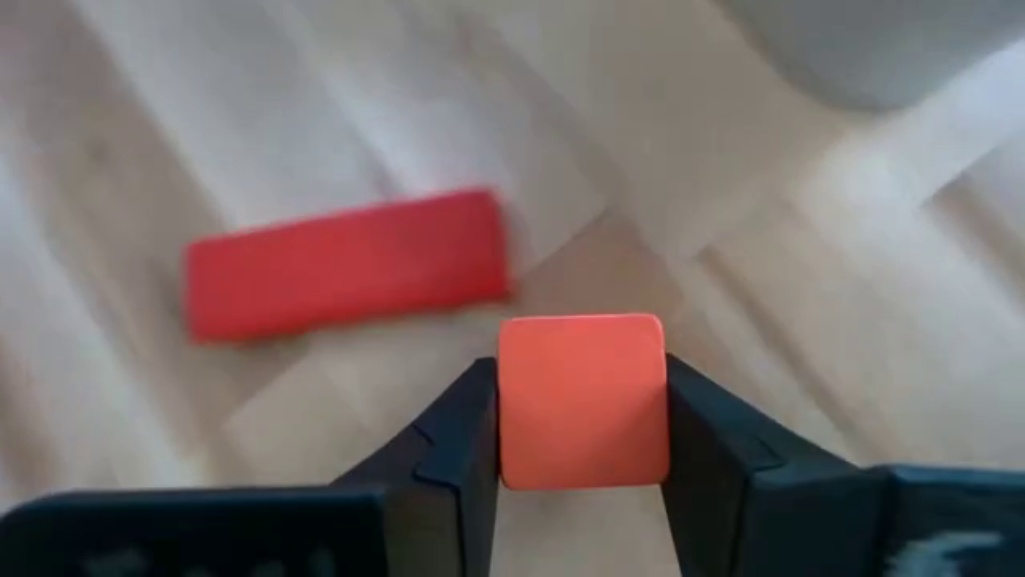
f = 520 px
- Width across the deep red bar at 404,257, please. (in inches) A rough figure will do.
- Width-wise, the deep red bar at 404,257 comes in at 1 in.
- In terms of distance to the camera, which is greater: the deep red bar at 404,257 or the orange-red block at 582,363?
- Between the deep red bar at 404,257 and the orange-red block at 582,363, the more distant from the lens is the deep red bar.
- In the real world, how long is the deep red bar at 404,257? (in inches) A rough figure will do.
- At full length, the deep red bar at 404,257 measures close to 3 in.
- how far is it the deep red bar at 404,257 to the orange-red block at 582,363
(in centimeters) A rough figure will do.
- The segment joining the deep red bar at 404,257 and the orange-red block at 582,363 has a length of 5 cm.
